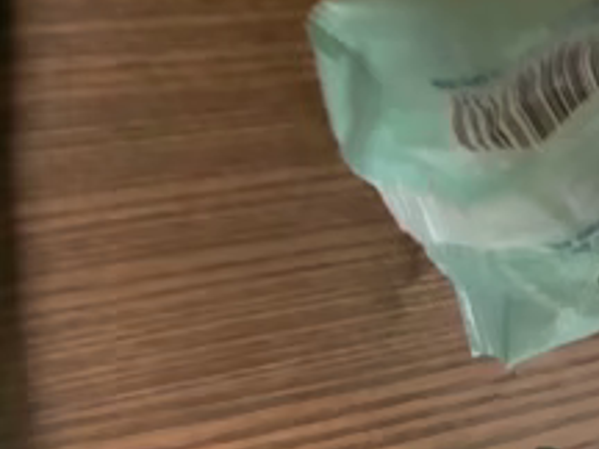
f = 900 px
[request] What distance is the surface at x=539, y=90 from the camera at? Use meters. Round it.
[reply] 0.11m.
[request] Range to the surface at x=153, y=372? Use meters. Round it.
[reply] About 0.15m from the camera.
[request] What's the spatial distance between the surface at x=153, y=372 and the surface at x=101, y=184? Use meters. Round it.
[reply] 0.03m or so.
